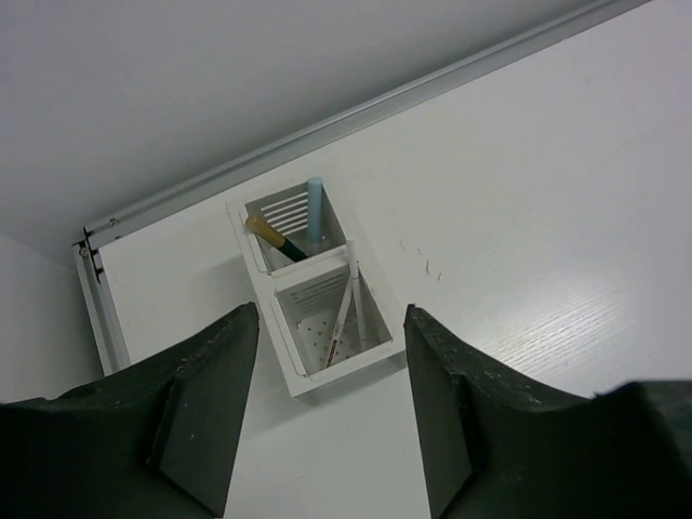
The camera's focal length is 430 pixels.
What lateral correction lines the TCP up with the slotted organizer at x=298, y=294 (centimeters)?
Left 3.7 centimeters.
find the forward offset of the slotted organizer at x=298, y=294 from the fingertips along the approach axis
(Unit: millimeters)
~138 millimeters.
